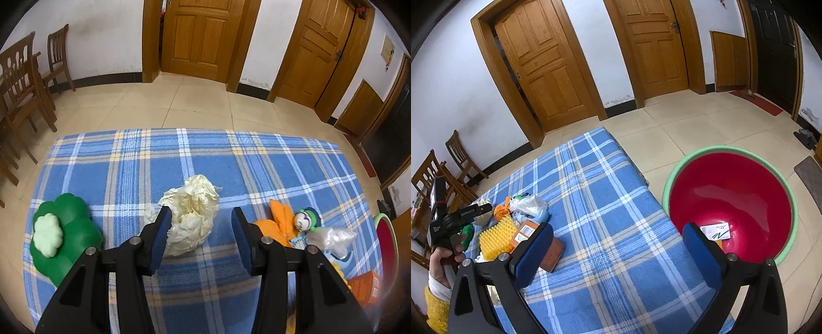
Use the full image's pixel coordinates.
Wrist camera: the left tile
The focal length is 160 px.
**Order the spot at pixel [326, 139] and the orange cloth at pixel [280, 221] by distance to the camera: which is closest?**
orange cloth at pixel [280, 221]

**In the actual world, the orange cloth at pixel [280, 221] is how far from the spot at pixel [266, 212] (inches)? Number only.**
0.9

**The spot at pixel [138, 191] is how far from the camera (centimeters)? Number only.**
14.8

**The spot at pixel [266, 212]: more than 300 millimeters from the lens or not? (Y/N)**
N.

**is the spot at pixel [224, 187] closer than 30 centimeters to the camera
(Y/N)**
Y.

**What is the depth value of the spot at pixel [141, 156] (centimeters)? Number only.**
17.4

